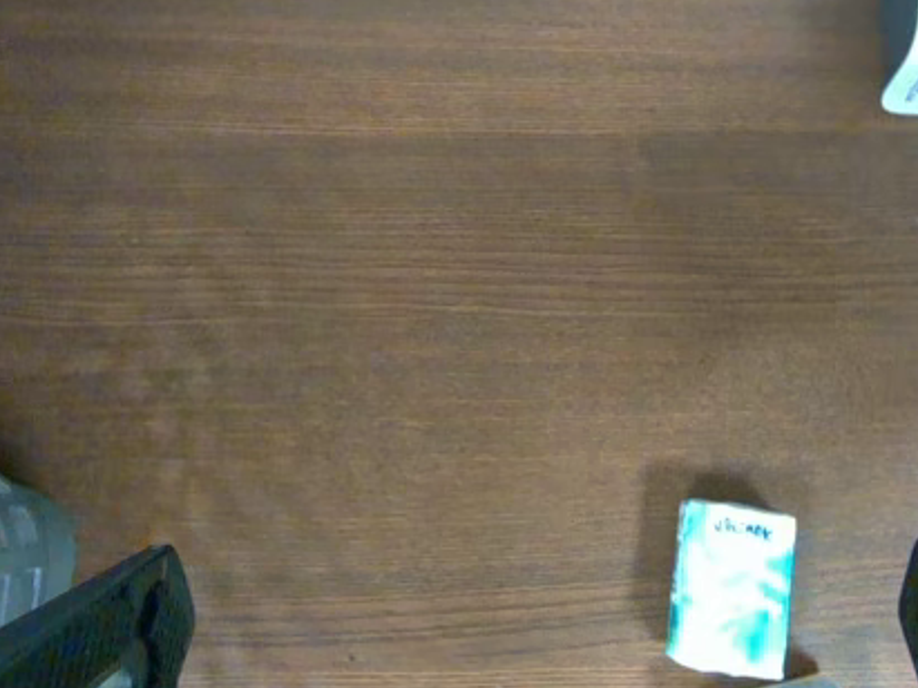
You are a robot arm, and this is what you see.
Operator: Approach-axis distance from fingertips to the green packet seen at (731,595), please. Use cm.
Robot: ~17.9 cm
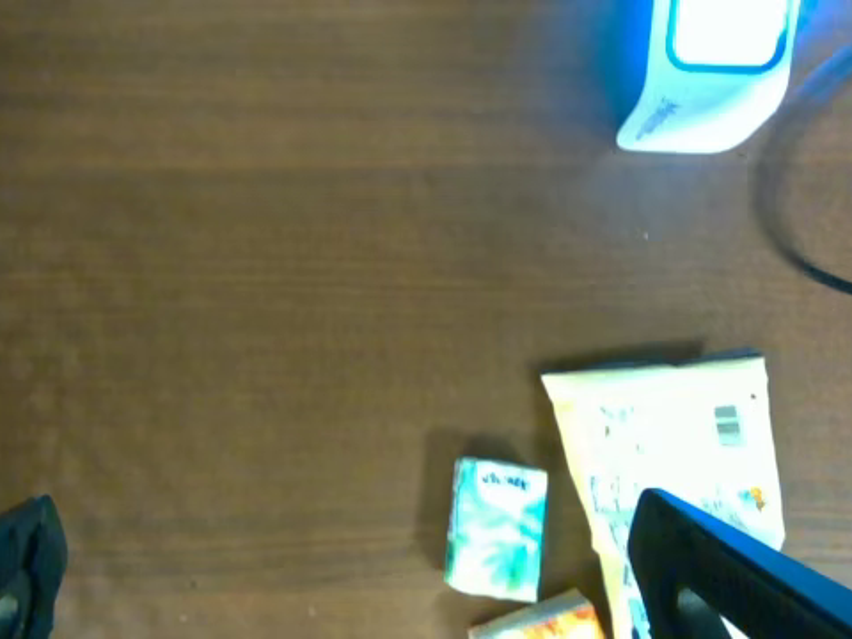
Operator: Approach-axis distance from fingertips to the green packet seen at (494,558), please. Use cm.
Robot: ~17.1 cm
